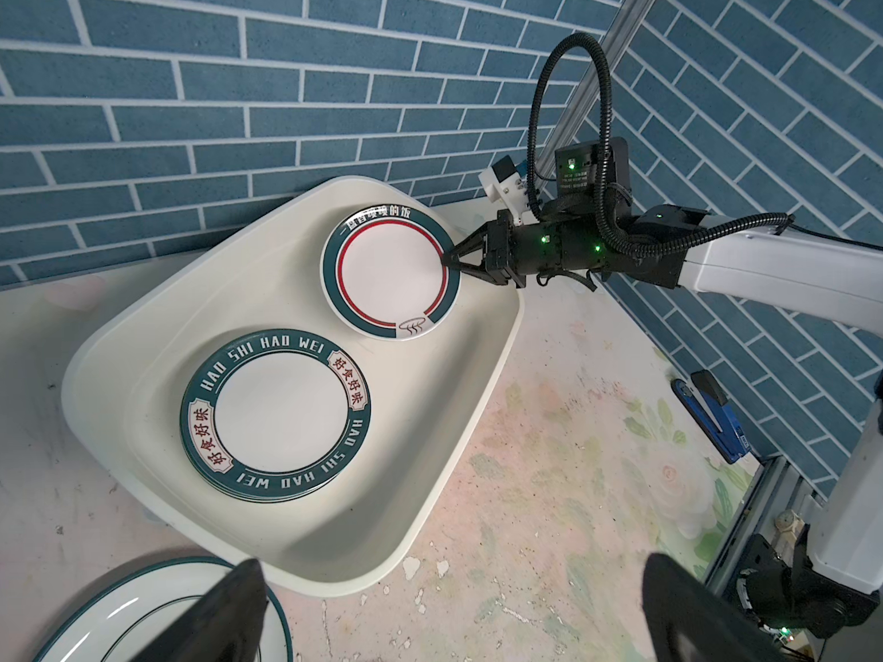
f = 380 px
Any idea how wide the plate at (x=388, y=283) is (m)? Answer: 0.174
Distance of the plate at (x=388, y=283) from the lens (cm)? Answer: 50.6
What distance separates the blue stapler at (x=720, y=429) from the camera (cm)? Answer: 66.9
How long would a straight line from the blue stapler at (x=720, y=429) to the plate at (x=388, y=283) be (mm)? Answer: 612
